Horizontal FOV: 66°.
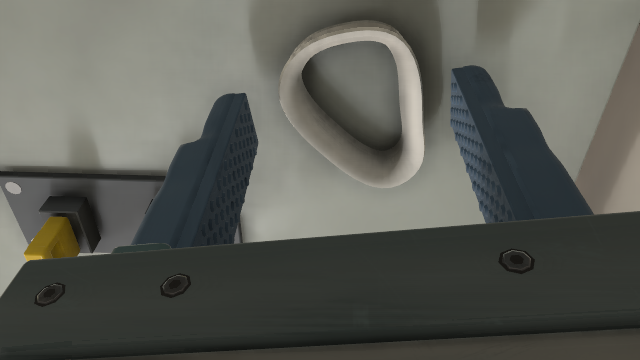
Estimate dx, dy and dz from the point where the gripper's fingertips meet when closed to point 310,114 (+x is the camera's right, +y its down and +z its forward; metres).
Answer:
(-0.013, 0.001, 0.013)

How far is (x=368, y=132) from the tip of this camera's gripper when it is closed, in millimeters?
30

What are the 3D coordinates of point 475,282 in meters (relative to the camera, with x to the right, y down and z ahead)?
(0.021, 0.014, 0.068)

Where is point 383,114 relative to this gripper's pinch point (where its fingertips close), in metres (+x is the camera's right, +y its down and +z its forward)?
(0.014, -0.001, 0.023)

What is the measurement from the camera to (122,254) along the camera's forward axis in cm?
8.3

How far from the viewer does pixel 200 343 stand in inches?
2.61

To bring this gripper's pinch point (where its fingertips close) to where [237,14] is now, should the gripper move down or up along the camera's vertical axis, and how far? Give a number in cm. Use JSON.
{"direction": "up", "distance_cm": 3.1}

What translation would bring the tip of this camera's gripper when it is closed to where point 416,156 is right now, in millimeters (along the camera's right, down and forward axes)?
(25, 15, 16)

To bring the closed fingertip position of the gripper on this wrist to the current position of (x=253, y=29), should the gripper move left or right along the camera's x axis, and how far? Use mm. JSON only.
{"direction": "left", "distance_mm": 32}

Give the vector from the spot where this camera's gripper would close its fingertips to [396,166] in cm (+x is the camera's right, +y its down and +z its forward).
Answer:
(1.9, 1.9, 2.3)

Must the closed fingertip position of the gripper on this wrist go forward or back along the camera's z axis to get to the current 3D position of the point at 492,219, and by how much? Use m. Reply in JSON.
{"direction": "back", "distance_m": 0.050}

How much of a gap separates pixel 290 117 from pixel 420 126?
0.147ft

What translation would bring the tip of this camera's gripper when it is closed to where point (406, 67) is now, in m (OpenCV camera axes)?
(0.018, -0.012, -0.003)

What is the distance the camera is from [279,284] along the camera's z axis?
0.072 meters

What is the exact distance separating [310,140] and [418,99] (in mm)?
40

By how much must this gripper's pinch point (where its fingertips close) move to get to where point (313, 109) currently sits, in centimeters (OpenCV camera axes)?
(-1.2, -0.2, 1.6)

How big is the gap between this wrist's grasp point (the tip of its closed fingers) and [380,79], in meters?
0.023

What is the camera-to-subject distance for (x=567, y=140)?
189 millimetres

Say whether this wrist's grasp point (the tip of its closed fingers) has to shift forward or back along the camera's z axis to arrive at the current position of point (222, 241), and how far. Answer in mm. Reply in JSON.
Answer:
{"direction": "back", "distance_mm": 40}

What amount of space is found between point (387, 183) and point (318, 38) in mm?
61
